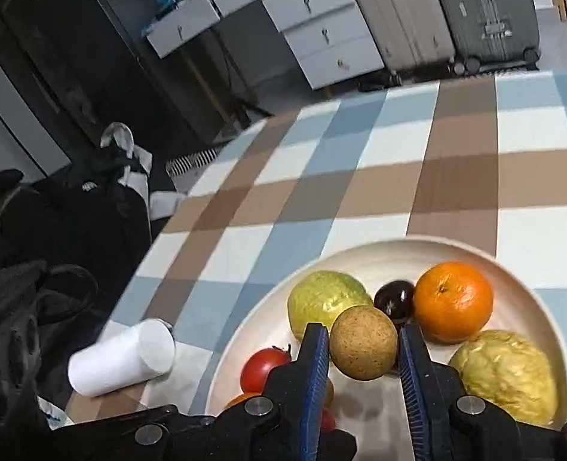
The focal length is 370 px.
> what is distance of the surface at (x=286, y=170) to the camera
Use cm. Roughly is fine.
about 40 centimeters
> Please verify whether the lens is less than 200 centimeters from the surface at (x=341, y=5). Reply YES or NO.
YES
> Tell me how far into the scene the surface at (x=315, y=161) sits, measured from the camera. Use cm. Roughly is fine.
about 38 centimeters
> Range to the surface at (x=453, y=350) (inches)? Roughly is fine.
about 7 inches
